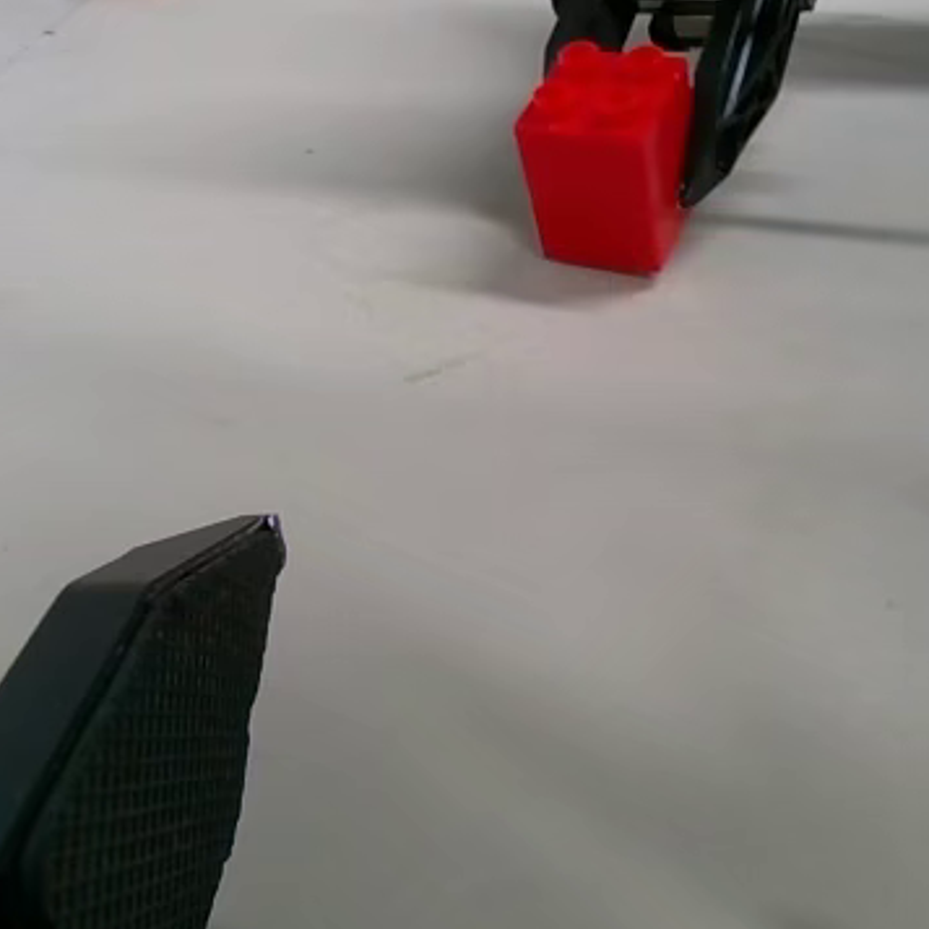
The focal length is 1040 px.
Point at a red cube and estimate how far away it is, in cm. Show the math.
Location: (605, 126)
Endpoints: (593, 265), (608, 52)
Apparent size = √((608 - 593)² + (265 - 52)²) = 214 px
Real size ≈ 4.7 cm
Depth = focal length × real size / apparent size = 1040 × 4.7 / 214 = 22.8 cm
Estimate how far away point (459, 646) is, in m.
0.162
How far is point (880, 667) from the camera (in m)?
0.158
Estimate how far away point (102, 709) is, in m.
0.065
